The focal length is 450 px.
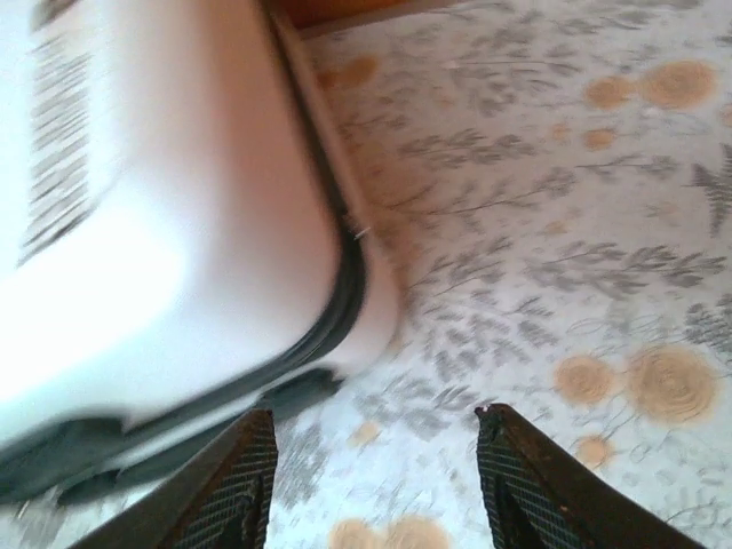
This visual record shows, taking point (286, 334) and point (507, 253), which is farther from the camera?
point (507, 253)

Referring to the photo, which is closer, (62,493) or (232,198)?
(232,198)

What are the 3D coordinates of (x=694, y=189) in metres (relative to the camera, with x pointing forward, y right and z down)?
(0.262, 0.195, -0.053)

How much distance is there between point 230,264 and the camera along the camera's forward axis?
0.155 metres

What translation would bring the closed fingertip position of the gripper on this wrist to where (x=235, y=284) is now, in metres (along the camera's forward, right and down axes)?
(0.064, -0.050, -0.030)

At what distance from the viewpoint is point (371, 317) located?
248 millimetres

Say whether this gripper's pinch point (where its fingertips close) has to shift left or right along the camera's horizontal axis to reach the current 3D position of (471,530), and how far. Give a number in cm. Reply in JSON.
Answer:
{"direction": "right", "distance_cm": 5.7}

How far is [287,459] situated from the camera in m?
0.315

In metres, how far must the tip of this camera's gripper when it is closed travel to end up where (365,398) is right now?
0.216

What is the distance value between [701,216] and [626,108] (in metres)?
0.092

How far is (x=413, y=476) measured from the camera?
274 mm

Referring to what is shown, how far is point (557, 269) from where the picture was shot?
11.06 inches

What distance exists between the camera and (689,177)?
0.872ft

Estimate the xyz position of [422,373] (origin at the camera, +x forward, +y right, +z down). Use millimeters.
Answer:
(295, 36, 63)

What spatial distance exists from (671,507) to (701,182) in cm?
18.2

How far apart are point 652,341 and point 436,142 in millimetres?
210

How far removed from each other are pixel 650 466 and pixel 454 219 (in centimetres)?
19.0

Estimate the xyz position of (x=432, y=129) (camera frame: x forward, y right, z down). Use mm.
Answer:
(363, 53, -122)

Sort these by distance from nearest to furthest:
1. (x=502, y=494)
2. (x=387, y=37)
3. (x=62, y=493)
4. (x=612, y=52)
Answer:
(x=502, y=494) → (x=62, y=493) → (x=612, y=52) → (x=387, y=37)

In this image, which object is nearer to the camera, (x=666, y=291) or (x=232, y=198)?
(x=232, y=198)

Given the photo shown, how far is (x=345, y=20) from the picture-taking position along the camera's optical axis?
46.5 cm

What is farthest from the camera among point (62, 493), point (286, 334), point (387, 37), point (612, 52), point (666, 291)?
point (387, 37)

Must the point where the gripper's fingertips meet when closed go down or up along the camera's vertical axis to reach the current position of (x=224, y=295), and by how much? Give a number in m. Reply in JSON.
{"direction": "up", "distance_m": 0.026}

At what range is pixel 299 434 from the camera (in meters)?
0.318

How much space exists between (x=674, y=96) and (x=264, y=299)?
0.294 meters

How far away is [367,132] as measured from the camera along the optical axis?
39.4 centimetres

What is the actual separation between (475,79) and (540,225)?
0.482ft
